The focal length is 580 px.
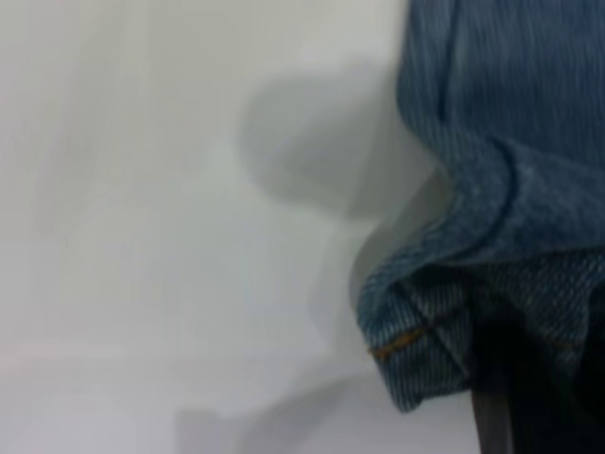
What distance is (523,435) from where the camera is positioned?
8.6 centimetres

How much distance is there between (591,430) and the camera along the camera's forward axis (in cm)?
9.1

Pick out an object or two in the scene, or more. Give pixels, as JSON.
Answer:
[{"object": "hem", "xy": [424, 340]}]

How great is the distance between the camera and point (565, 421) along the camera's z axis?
91 mm

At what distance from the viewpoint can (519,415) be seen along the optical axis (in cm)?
9.1
